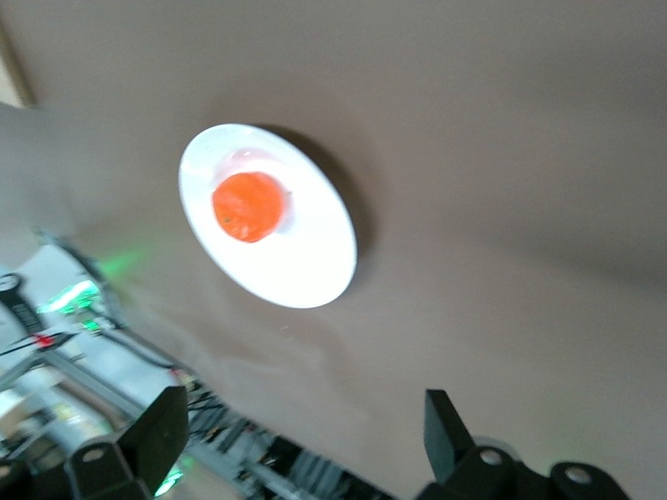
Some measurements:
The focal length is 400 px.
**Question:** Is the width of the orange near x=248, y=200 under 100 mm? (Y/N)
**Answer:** Y

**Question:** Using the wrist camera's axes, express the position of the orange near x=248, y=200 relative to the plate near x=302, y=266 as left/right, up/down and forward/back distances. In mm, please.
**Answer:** left by 48, up by 67 and back by 70

